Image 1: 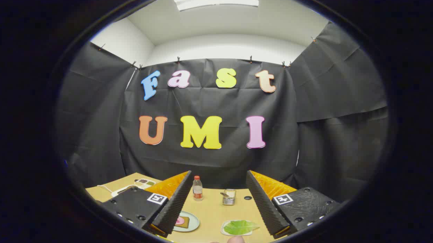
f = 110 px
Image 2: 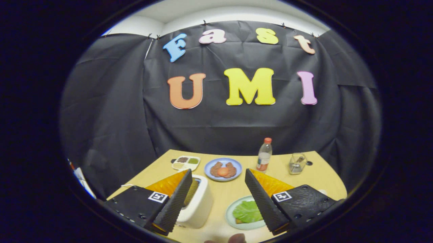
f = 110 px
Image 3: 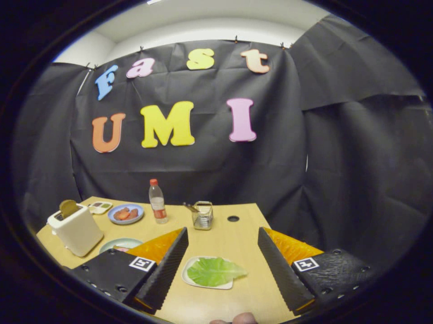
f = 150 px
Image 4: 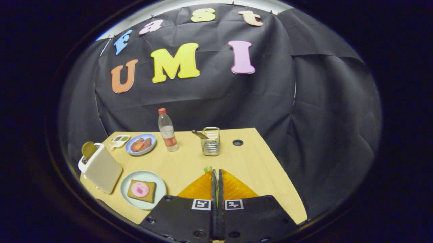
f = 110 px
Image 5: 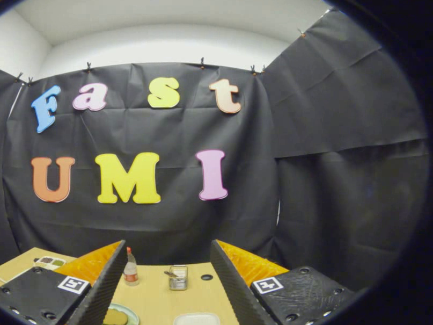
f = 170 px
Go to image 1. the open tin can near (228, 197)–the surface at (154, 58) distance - 77.2 inches.
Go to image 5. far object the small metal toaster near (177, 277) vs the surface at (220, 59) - The surface at (220, 59).
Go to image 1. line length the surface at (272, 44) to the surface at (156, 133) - 75.7 inches.
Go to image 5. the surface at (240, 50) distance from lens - 46.9 inches.
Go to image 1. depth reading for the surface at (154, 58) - 45.9 inches.
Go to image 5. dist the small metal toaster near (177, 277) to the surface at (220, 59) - 61.2 inches.
